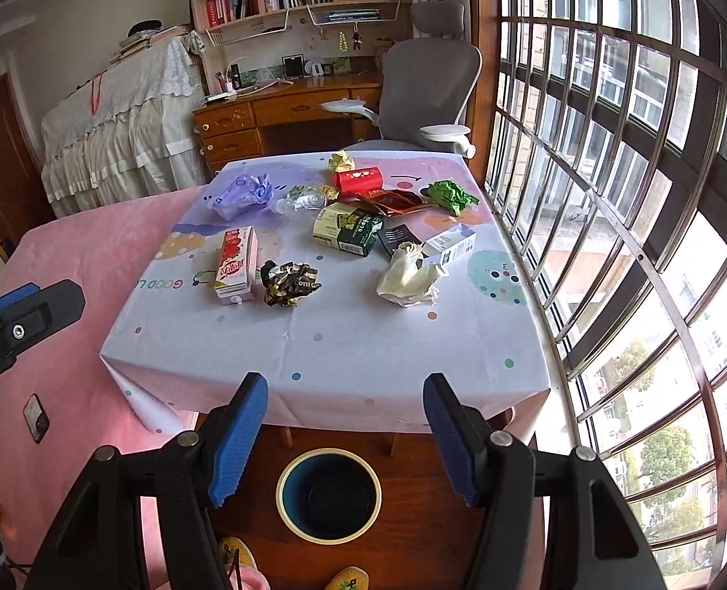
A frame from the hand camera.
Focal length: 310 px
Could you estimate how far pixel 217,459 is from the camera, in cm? Depth: 7.5 cm.
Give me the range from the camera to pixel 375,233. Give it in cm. Its depth is about 50.5 cm.
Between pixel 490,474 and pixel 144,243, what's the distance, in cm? Around 113.9 cm, point to point.
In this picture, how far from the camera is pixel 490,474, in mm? 69 mm or so.
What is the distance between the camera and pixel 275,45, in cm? The camera is 147.7 cm from pixel 275,45.
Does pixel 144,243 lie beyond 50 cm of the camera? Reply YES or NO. YES.
